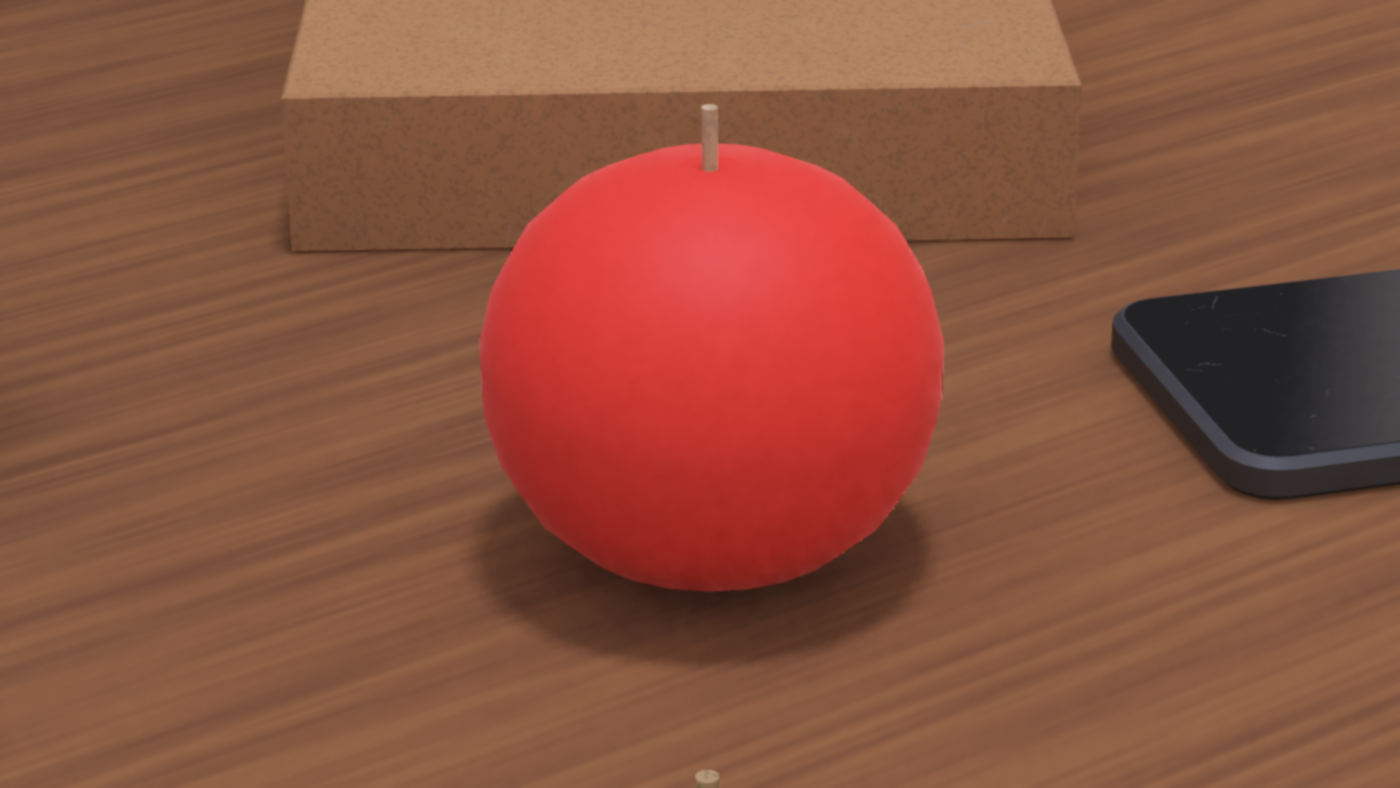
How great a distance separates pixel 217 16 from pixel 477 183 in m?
0.156

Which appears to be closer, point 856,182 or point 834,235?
point 834,235

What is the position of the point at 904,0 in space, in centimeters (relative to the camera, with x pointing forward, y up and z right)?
(66.5, 8.2, 4.2)

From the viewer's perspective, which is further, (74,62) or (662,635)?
(74,62)

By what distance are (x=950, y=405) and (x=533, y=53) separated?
0.123m

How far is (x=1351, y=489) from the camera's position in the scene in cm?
54.2

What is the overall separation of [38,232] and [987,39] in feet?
0.639

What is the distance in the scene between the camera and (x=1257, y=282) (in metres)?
0.619

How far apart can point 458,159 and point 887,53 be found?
0.288ft

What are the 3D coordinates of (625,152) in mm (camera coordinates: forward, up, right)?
(626, 47, -15)

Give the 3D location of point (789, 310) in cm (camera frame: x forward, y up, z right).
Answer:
(47.7, 1.2, 1.3)

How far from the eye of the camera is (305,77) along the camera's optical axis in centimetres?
62.8

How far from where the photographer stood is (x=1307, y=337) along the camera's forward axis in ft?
1.896

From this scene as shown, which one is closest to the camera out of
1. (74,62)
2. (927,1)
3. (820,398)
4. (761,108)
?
(820,398)

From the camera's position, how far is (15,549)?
529 millimetres

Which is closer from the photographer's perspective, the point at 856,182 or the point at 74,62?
the point at 856,182

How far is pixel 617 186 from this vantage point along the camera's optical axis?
49.4cm

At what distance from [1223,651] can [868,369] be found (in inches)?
2.84

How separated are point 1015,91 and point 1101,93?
9.1 centimetres

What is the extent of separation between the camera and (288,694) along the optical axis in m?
0.488

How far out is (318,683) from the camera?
0.490 m

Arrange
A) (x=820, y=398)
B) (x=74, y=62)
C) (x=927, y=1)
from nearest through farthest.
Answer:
(x=820, y=398)
(x=927, y=1)
(x=74, y=62)

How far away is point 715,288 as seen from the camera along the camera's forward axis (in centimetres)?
47.6
